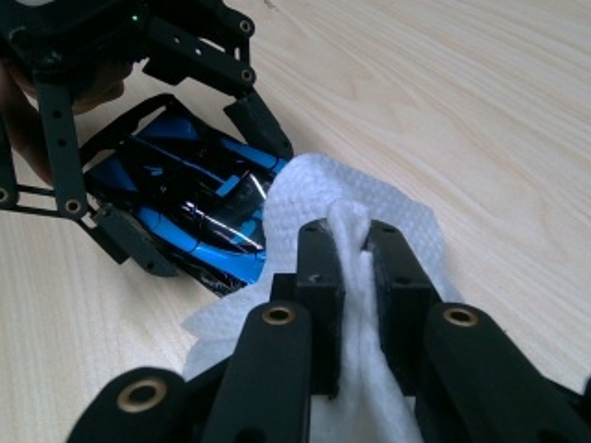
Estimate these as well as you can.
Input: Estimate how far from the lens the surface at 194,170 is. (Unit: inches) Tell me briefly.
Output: The distance between the lens and the surface at 194,170 is 7.4in.
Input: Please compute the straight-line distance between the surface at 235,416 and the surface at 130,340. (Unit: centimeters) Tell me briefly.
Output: A string stretched from the surface at 235,416 to the surface at 130,340 would measure 13.7cm.
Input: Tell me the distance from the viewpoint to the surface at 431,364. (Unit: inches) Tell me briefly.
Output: The camera sees the surface at 431,364 at a depth of 2.5in.
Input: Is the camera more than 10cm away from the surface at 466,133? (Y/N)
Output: Y.
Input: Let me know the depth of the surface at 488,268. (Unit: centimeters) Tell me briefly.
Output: The estimated depth of the surface at 488,268 from the camera is 16.4cm.
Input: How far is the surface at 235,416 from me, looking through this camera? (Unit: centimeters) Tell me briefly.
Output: In camera coordinates, the surface at 235,416 has a depth of 4.9cm.
